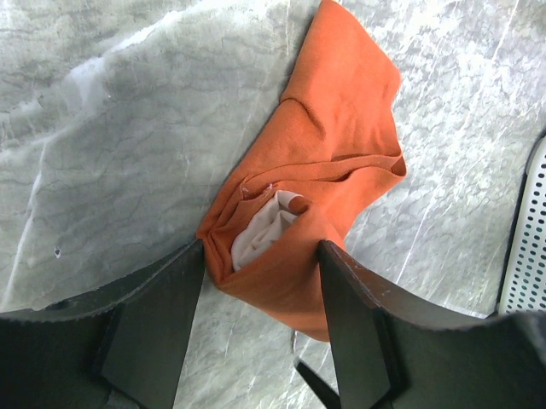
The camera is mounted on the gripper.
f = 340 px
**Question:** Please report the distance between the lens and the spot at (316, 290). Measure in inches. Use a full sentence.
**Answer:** The spot at (316, 290) lies at roughly 6.0 inches from the camera.

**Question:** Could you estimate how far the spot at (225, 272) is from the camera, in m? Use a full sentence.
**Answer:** The depth of the spot at (225, 272) is 0.146 meters.

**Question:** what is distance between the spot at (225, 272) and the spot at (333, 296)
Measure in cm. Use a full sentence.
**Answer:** The direct distance between the spot at (225, 272) and the spot at (333, 296) works out to 5.1 centimeters.

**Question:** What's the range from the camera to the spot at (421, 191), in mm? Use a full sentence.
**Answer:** Relative to the camera, the spot at (421, 191) sits at a depth of 261 millimeters.

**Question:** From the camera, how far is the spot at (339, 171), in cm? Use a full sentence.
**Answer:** The range from the camera to the spot at (339, 171) is 17.5 centimeters.

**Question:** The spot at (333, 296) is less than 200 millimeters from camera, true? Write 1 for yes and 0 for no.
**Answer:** 1

